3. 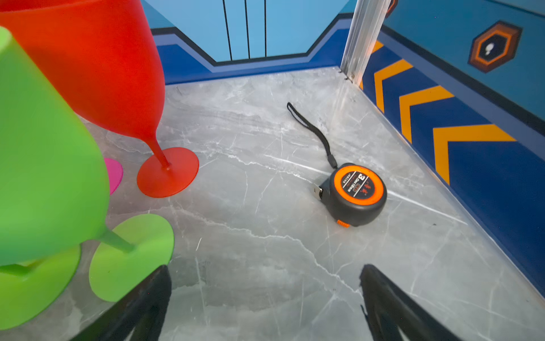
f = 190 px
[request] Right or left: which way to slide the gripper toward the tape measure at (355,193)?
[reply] right
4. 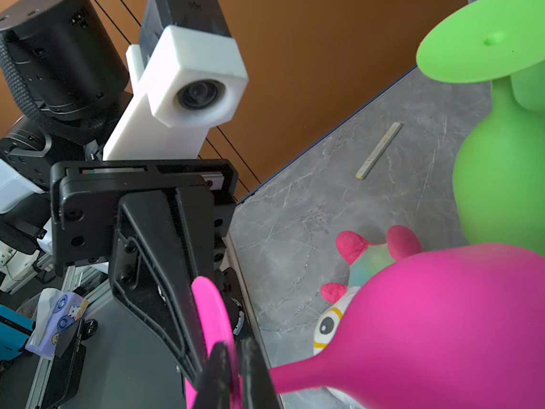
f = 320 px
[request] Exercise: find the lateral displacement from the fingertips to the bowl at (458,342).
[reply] right by 83 millimetres
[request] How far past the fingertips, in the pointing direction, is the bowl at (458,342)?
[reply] roughly 17 millimetres
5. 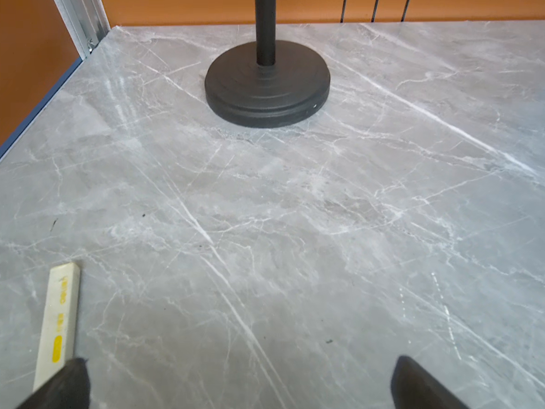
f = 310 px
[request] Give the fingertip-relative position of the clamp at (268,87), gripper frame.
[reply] right by 25 millimetres, up by 48 millimetres, forward by 201 millimetres
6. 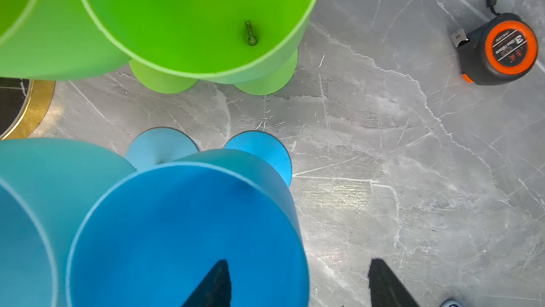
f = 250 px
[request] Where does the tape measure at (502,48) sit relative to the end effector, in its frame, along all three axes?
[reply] right by 181 millimetres, up by 46 millimetres, forward by 165 millimetres
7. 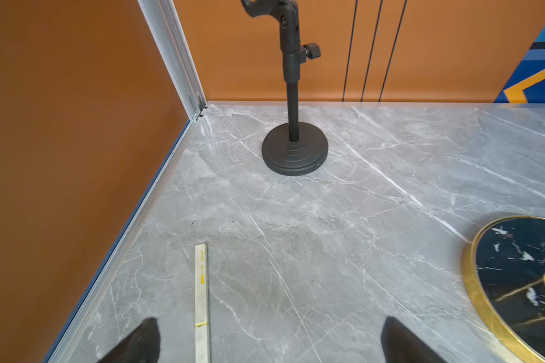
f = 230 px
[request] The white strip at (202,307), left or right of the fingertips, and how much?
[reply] left by 77 millimetres
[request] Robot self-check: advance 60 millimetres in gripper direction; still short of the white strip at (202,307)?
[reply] yes
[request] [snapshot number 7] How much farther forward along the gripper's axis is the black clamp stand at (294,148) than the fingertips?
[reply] roughly 301 millimetres
